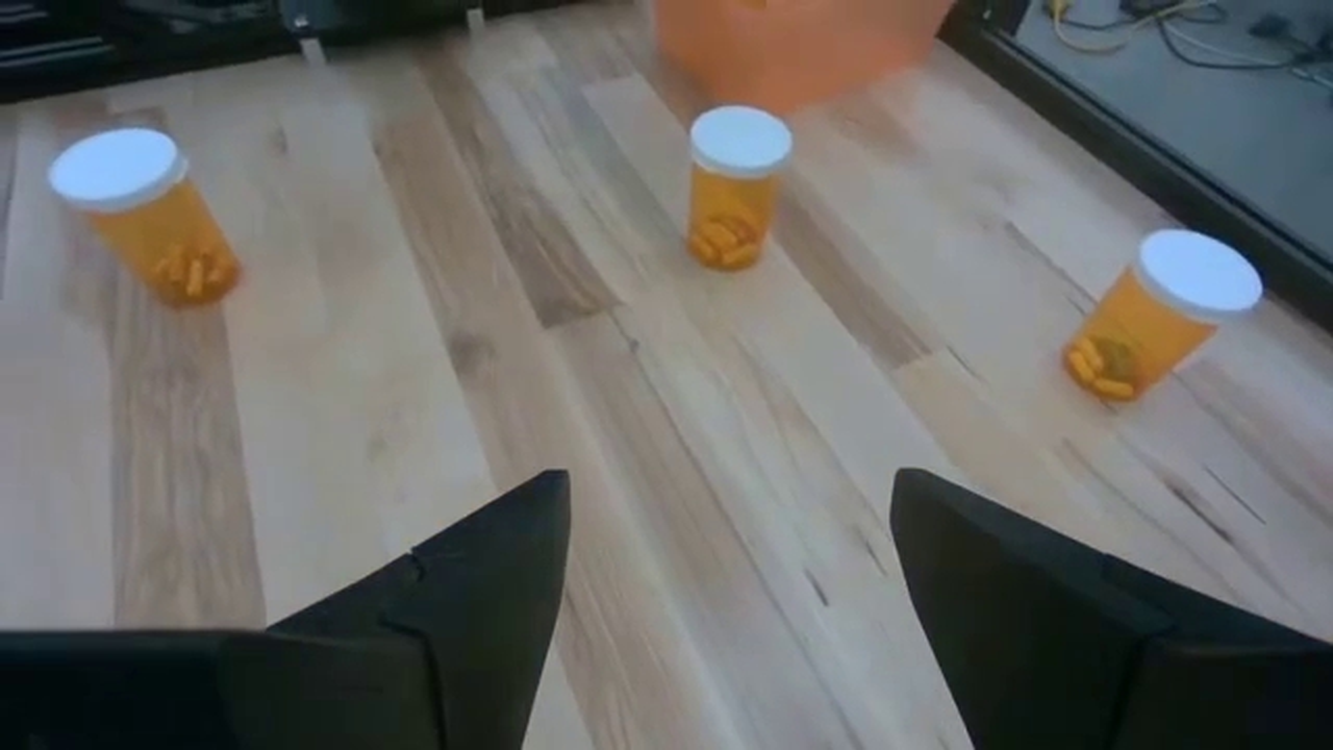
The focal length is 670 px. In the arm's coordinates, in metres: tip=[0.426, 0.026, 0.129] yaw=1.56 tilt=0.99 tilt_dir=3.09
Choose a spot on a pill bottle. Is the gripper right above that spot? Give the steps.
Pill bottle: at (117, 176)
Spot straight below the gripper: (678, 686)
Gap right in the picture ≈ -0.225 m
Gap up in the picture ≈ 0.172 m
Picture right, in the arm's axes = (cos(yaw), sin(yaw)) = (cos(1.56), sin(1.56)) = (0.011, 1.000)
Picture up, in the arm's axes = (-sin(yaw), cos(yaw)) = (-1.000, 0.011)
Move = gap right · picture right + gap up · picture up = -0.225 · (0.011, 1.000) + 0.172 · (-1.000, 0.011) = (-0.174, -0.223) m
Target = tip + move = (0.426, 0.026) + (-0.174, -0.223) = (0.252, -0.197) m
Length of the move = √((-0.174)² + (-0.223)²) = 0.283 m
Lined up (within 0.02 m)? 0.283 ≥ 0.02, so no
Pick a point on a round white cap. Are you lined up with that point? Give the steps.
Round white cap: at (1196, 273)
Spot straight below the gripper: (678, 686)
Gap right in the picture ≈ 0.203 m
Gap up in the picture ≈ 0.139 m
Picture right, in the arm's axes = (cos(yaw), sin(yaw)) = (cos(1.56), sin(1.56)) = (0.011, 1.000)
Picture up, in the arm's axes = (-sin(yaw), cos(yaw)) = (-1.000, 0.011)
Move = gap right · picture right + gap up · picture up = 0.203 · (0.011, 1.000) + 0.139 · (-1.000, 0.011) = (-0.137, 0.205) m
Target = tip + move = (0.426, 0.026) + (-0.137, 0.205) = (0.289, 0.231) m
Length of the move = √((-0.137)² + 0.205²) = 0.247 m
Lined up (within 0.02 m)? 0.247 ≥ 0.02, so no
